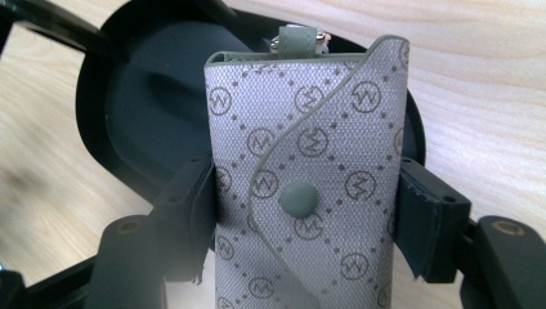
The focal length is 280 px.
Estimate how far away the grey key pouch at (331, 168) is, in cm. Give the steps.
Physical size ≈ 5.2 cm
Edge pixels: (216, 168), (399, 168)
Size in pixels = 399 - 216 = 183 px
Distance from the camera = focal length × physical size / size in pixels = 280 × 5.2 / 183 = 8.0 cm
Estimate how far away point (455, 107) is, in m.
0.160
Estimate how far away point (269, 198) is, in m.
0.079
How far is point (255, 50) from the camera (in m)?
0.214
